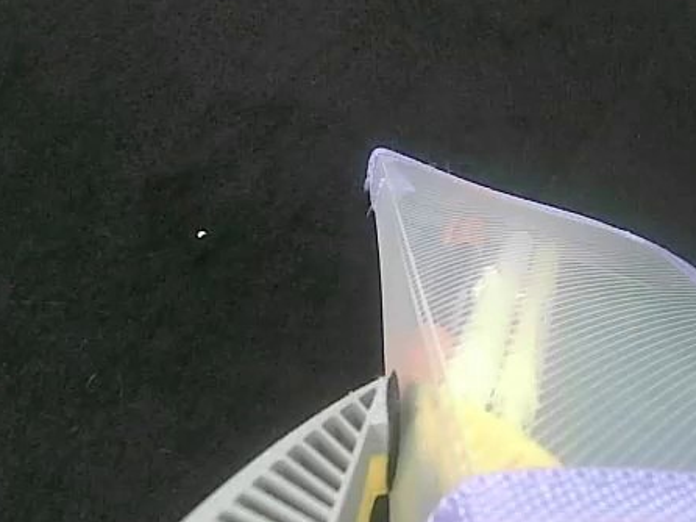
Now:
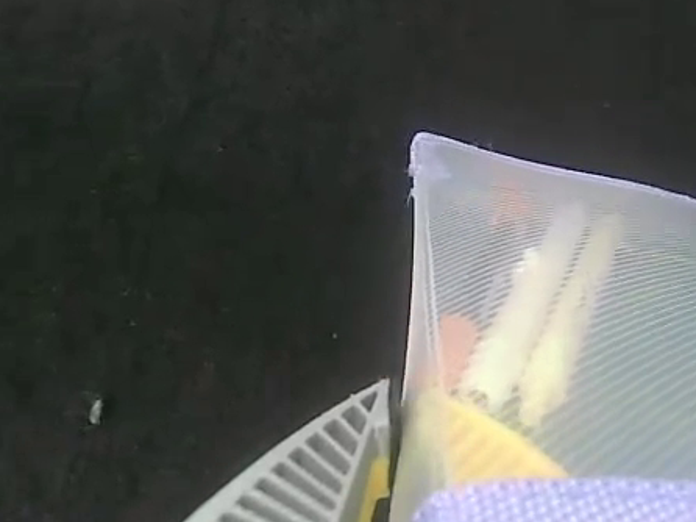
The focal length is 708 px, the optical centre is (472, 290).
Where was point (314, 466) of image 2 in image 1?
on the gripper
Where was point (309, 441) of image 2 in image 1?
on the gripper
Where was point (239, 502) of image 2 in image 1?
on the gripper
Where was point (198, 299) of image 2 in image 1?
hidden
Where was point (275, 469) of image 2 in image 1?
on the gripper
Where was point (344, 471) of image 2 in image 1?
on the gripper
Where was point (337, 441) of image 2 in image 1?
on the gripper
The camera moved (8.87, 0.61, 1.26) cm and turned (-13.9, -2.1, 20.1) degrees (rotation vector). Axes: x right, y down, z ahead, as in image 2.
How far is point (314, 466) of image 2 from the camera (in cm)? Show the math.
Match in image 1: it moves with the camera, so can't triangulate
Depth ≈ 10.4 cm
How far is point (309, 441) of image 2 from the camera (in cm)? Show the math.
Match in image 1: it moves with the camera, so can't triangulate
Depth ≈ 11.0 cm
